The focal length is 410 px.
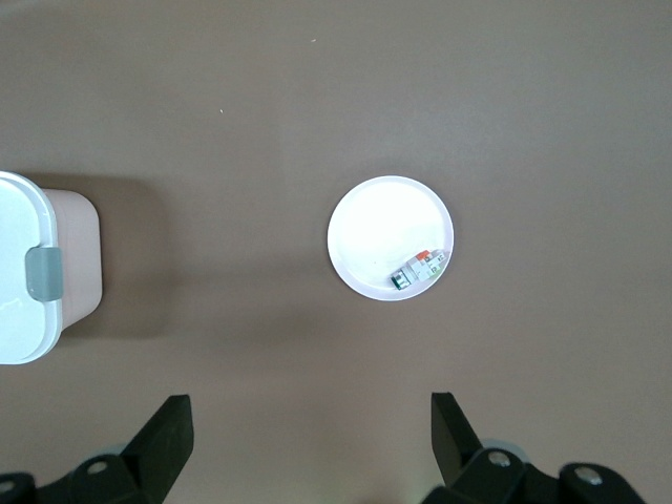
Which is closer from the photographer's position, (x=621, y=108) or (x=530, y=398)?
(x=621, y=108)

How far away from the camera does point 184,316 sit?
2.115 ft

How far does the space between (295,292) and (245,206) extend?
0.152m

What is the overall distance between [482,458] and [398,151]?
53.3cm

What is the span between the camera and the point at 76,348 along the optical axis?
0.660 meters

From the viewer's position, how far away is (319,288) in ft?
2.066

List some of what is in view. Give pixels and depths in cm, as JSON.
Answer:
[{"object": "pink plate", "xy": [373, 226], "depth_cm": 60.8}]

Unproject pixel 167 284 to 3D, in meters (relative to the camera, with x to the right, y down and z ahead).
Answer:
(-0.269, 0.048, 0.638)

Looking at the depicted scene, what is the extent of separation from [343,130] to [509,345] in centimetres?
41.7

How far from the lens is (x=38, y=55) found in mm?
595

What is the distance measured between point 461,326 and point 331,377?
221 millimetres

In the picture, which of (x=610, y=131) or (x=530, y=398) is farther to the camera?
(x=530, y=398)

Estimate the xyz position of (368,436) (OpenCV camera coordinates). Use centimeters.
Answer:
(4.8, 29.9, 66.2)

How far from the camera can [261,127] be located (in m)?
0.598

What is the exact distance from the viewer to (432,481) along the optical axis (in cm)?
67.0

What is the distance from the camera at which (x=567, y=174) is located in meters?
0.591

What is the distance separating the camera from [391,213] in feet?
1.981
